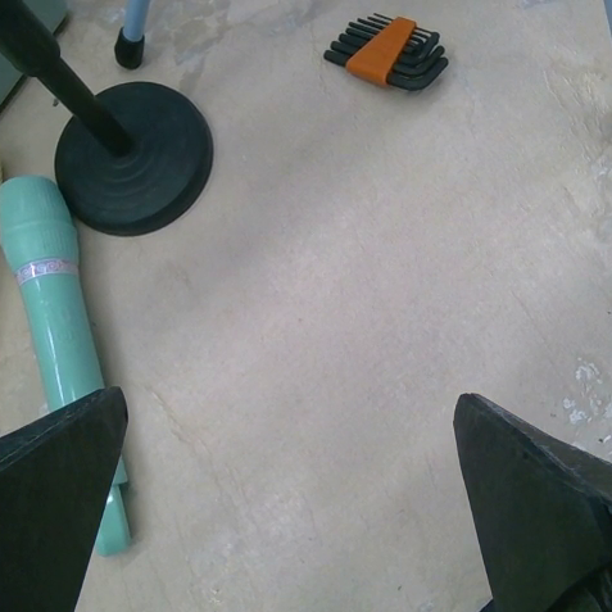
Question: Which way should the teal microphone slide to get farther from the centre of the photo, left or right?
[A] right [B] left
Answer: B

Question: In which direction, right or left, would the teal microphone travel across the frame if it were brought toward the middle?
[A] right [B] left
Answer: A

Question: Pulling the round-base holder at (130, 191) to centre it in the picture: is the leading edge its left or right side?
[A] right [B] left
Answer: A

